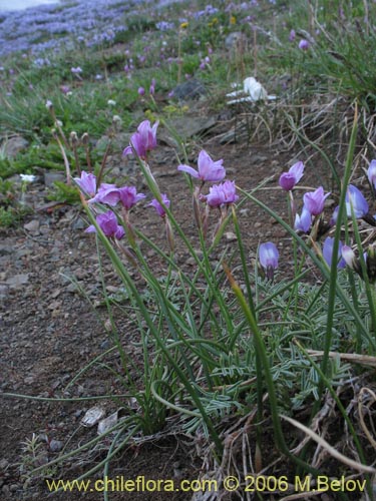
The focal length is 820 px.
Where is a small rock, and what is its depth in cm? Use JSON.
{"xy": [190, 90], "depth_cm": 201.6}
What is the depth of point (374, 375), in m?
0.658
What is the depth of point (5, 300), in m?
1.097
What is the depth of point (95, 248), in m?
1.216
